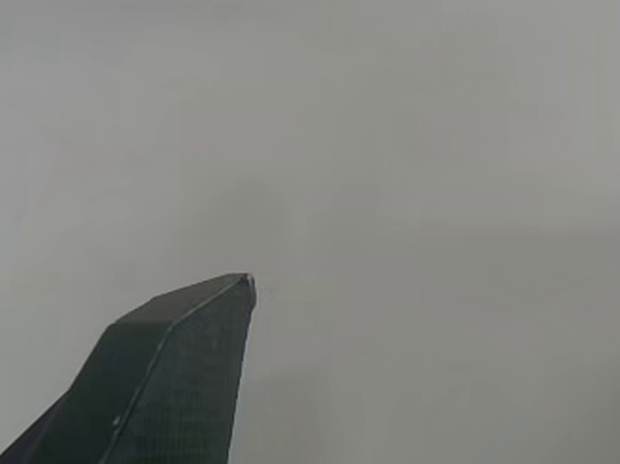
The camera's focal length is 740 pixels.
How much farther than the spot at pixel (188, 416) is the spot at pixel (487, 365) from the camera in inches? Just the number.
1.3
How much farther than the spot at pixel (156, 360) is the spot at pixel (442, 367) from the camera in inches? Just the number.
1.6
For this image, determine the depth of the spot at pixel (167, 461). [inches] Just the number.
2.8
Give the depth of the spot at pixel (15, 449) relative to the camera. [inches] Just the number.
2.6
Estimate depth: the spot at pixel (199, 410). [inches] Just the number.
3.2
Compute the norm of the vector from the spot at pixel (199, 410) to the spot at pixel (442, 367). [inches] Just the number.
1.8
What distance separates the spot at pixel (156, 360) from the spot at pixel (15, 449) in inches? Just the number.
0.5
